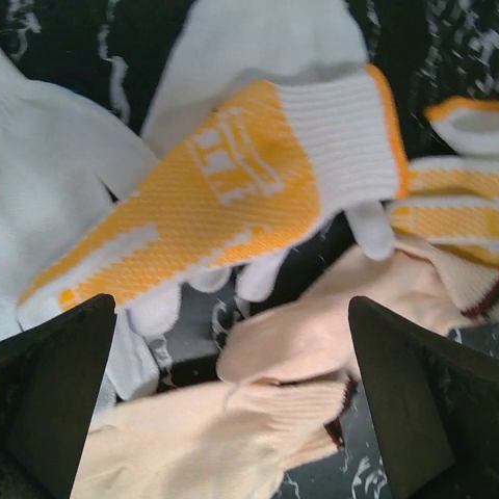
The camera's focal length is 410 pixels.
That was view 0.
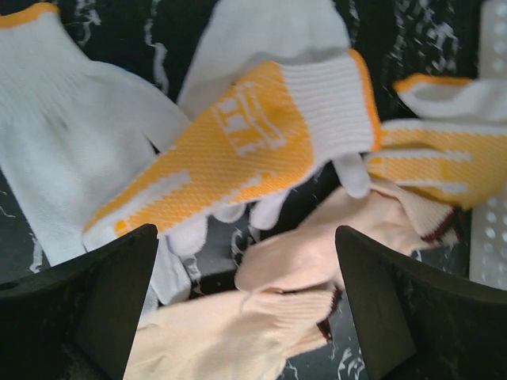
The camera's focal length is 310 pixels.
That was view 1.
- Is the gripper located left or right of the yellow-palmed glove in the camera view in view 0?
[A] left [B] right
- [A]
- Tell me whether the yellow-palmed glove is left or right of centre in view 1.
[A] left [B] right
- [B]
